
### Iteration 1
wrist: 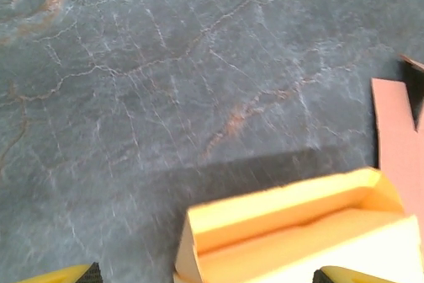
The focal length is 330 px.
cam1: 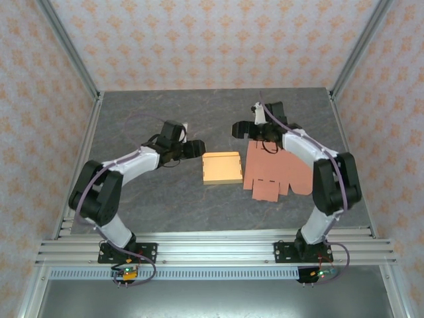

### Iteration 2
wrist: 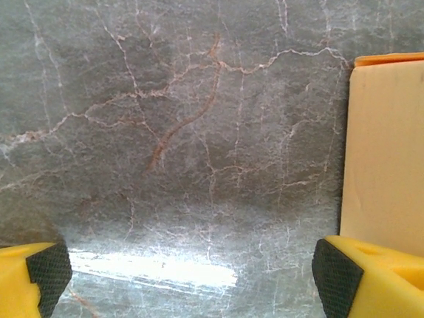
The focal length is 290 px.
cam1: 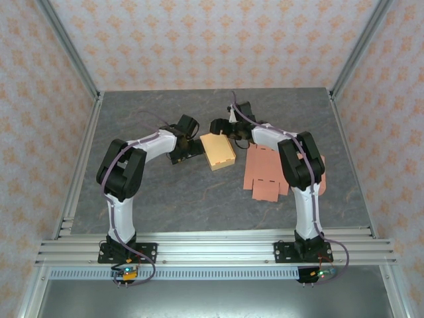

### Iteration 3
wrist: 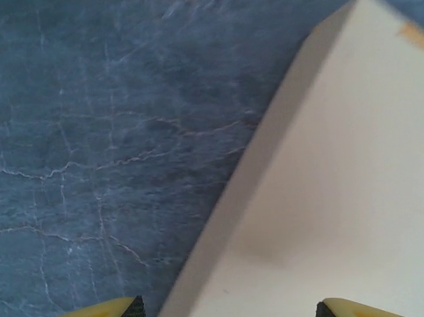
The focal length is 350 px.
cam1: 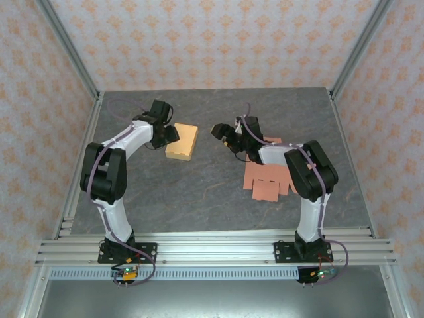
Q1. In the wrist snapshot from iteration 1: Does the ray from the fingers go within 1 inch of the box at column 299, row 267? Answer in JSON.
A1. {"value": false}

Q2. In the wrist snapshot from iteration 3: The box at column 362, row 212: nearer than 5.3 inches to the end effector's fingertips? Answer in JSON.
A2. {"value": true}

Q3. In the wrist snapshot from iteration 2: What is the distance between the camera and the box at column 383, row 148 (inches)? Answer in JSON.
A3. {"value_in": 3}

